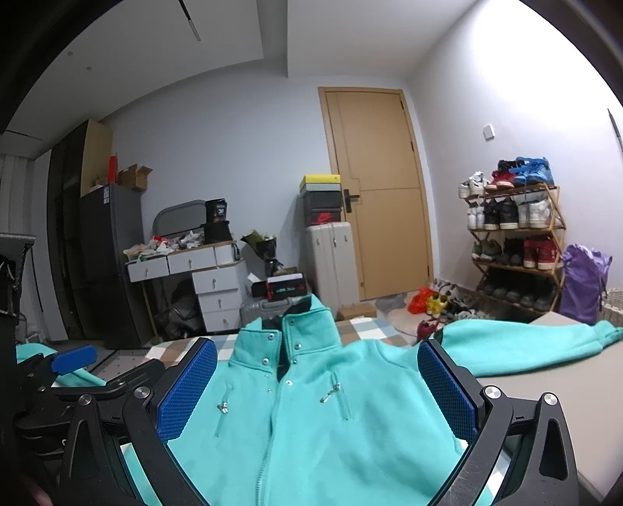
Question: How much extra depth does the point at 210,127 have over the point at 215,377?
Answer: 1.40 m farther.

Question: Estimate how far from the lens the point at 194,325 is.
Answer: 1.67 m from the camera.

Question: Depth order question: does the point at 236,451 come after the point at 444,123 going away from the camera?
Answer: Nope.

